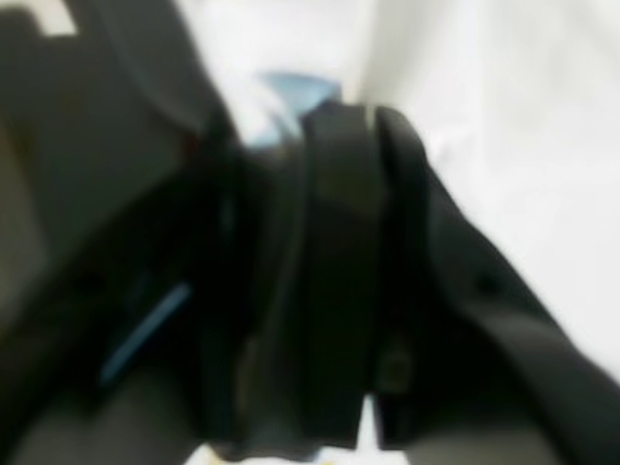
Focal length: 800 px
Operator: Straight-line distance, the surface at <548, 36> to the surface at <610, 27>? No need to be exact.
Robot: Around 15 mm
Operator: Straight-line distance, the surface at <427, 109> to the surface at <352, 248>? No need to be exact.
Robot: Around 48 mm
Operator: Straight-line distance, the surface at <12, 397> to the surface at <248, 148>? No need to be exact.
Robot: Around 49 mm
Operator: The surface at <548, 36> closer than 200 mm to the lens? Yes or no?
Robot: Yes
